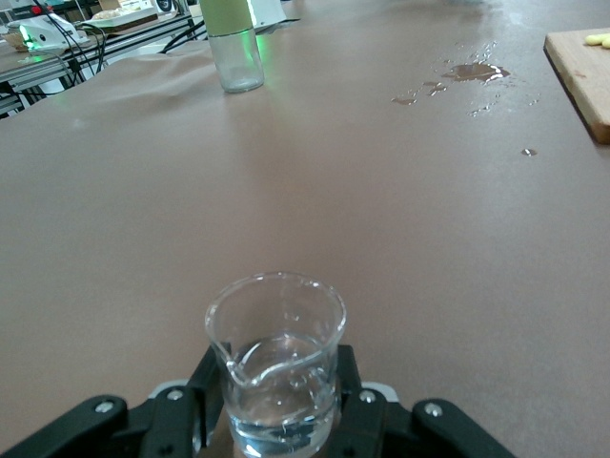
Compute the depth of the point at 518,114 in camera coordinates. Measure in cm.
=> 37.3 centimeters
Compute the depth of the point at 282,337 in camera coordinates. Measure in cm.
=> 17.3 centimeters
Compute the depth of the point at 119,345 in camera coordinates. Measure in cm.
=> 21.1 centimeters
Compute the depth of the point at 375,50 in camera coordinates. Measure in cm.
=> 66.7 centimeters
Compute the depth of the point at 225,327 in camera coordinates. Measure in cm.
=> 17.3 centimeters
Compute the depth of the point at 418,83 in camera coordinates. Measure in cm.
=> 49.2 centimeters
